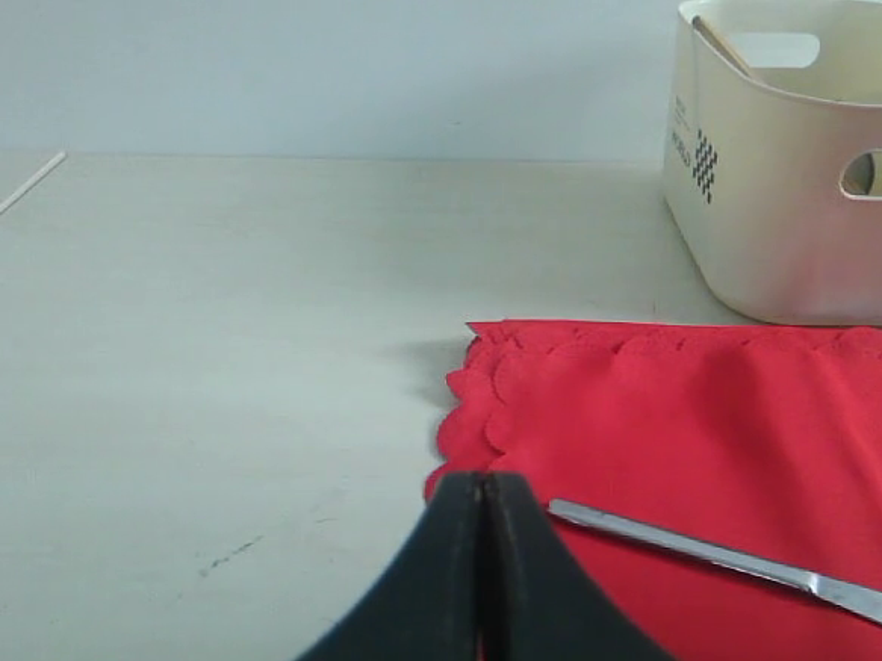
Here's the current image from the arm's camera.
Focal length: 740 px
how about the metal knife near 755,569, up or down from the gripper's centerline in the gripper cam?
down
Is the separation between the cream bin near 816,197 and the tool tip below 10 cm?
No
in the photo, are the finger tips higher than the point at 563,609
Yes
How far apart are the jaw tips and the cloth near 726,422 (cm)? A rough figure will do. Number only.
28
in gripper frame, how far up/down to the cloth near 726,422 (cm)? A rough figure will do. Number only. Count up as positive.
-10
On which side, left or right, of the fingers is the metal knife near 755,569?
right
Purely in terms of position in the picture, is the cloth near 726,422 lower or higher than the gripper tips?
Higher
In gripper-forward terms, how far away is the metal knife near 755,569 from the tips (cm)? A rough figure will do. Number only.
15
